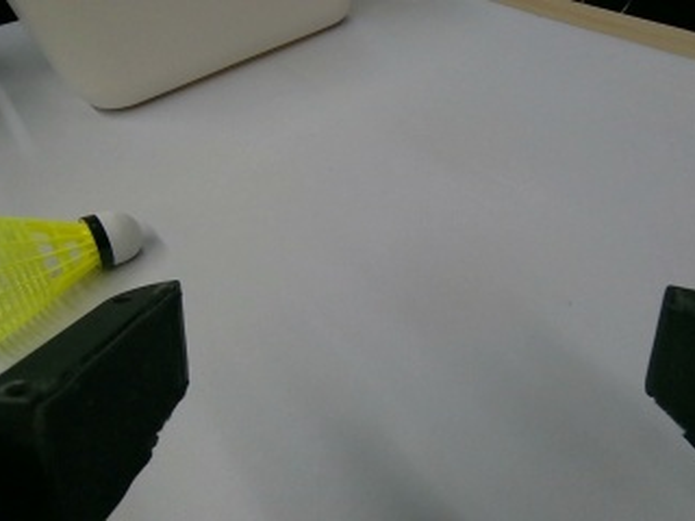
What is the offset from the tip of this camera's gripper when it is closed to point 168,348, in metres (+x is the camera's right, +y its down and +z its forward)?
(-0.046, 0.009, -0.026)

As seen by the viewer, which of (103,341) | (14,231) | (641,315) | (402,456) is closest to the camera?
(103,341)

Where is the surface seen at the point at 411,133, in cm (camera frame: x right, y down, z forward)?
(4.0, -7.9, 29.3)

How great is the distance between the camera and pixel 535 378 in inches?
6.72

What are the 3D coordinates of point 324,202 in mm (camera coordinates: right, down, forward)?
(-12, -31, 256)

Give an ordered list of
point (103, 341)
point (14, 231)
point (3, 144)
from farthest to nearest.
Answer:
point (3, 144) > point (14, 231) > point (103, 341)

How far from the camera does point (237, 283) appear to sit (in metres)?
0.225

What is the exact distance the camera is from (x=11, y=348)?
0.715 ft

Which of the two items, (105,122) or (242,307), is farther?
(105,122)

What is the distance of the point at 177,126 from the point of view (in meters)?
0.332

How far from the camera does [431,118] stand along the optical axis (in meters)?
0.303

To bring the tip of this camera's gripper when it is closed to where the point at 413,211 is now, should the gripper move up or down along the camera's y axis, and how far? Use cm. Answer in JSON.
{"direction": "up", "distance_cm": 3.2}

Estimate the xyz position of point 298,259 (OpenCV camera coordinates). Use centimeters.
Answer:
(-2.3, -0.1, 23.0)

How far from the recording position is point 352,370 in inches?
7.28

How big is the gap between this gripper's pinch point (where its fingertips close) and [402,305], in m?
0.092

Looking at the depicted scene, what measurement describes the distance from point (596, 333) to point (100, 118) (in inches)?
13.93

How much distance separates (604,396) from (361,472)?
0.090 meters

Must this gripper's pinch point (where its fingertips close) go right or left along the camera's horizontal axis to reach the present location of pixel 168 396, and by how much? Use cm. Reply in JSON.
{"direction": "left", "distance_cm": 4.6}

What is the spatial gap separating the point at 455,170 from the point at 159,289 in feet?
0.679

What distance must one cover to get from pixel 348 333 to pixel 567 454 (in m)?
0.091

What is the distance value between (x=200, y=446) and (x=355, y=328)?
73mm

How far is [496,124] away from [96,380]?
0.277 metres

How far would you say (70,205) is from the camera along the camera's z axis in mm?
285

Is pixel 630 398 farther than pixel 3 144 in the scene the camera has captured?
No

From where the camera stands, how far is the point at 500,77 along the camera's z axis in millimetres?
331

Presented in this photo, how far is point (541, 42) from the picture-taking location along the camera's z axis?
36.1 cm

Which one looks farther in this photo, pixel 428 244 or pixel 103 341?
pixel 428 244
